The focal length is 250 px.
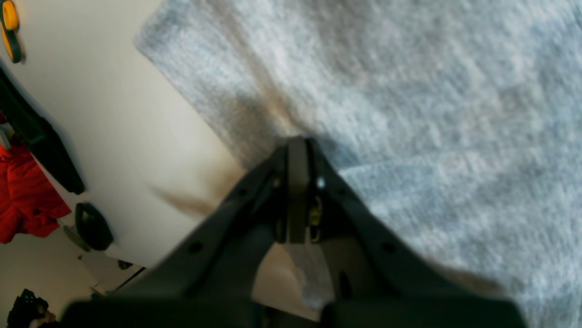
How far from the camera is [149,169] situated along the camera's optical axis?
0.242 metres

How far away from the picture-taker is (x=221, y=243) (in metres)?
0.067

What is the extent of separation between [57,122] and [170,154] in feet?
0.856

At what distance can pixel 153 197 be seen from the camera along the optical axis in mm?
272

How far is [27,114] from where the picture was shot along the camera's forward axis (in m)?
0.346

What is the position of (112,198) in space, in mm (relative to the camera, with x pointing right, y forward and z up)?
(-275, 368, -48)

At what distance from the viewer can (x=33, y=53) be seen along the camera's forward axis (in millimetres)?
262

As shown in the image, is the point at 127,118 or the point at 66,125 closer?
the point at 127,118

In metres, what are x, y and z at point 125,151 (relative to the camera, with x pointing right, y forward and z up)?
(-0.176, 0.253, 0.016)

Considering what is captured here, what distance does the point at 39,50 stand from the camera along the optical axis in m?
0.249

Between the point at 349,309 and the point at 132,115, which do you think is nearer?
the point at 349,309

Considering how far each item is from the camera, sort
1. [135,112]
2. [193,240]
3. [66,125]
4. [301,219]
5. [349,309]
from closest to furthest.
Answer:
[349,309], [193,240], [301,219], [135,112], [66,125]

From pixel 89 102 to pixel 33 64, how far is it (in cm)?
11.4

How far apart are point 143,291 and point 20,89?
19.45 inches

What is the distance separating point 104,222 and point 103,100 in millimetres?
354

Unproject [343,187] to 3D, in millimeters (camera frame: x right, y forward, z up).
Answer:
(17, 89, -8)

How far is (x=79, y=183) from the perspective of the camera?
1.339 feet

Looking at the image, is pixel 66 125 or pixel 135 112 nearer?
pixel 135 112

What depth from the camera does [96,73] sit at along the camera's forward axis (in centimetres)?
20.8

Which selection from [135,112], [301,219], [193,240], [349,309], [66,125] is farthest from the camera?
[66,125]

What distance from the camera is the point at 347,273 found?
0.257 ft

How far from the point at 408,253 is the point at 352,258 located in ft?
0.053

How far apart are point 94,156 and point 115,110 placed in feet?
0.451
